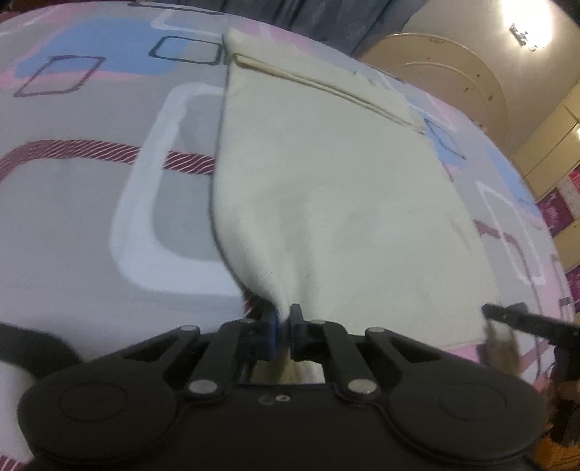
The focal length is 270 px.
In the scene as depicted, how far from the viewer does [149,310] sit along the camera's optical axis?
0.425ft

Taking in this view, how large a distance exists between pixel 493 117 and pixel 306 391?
8.550 feet

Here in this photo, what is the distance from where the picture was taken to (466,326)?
0.217 metres

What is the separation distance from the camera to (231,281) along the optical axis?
0.158m

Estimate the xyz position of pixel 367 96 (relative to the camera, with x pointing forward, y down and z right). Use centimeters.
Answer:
(40.8, -26.4, 14.3)

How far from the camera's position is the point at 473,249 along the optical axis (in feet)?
0.982

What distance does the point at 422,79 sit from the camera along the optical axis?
138.6cm

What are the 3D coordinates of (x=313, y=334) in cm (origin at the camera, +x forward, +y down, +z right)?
(10.9, 3.7, 1.1)

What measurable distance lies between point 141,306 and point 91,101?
208 mm

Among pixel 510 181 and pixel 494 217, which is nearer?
pixel 494 217

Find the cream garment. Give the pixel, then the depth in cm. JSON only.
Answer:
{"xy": [326, 203], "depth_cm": 22.2}

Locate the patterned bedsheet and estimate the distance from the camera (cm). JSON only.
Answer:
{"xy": [91, 203], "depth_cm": 13.9}

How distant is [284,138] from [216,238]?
13.6 centimetres

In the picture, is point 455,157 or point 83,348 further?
point 455,157

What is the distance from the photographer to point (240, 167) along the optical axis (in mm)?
206

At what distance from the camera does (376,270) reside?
206 mm

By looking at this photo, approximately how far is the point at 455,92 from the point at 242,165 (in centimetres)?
207.0

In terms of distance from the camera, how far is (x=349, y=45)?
1139 mm
